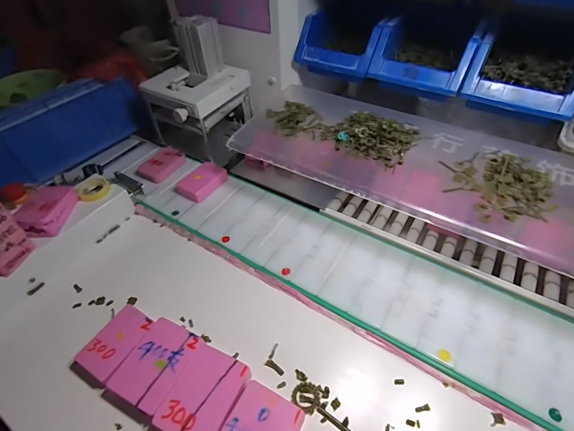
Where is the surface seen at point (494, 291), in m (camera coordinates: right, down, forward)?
(0.238, 0.087, 0.377)

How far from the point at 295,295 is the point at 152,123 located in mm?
417

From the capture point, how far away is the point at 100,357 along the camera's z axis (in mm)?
331

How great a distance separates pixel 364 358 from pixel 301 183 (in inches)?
11.06

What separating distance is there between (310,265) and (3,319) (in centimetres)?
36.9

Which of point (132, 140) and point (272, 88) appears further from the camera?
point (132, 140)

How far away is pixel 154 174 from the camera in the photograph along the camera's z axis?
52.0 centimetres

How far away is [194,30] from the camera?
0.493 meters

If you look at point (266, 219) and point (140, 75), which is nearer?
point (266, 219)

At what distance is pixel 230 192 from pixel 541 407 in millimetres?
430

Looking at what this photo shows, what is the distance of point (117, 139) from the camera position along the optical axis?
61.5 cm

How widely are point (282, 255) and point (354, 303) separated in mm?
107

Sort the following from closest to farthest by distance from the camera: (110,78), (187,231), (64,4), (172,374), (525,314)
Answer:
(172,374)
(525,314)
(187,231)
(110,78)
(64,4)

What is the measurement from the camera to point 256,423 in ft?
0.939

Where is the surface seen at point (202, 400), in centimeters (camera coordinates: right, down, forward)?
(-7.7, 16.7, 29.9)

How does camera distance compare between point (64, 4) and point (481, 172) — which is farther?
point (64, 4)

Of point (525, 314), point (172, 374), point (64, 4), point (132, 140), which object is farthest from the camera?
point (64, 4)

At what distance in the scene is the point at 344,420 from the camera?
30.0cm

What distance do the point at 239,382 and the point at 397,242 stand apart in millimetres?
261

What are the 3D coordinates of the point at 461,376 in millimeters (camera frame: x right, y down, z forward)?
(170, 157, 321)

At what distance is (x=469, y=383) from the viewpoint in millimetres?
317

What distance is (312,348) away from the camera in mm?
347

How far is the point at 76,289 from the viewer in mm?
403
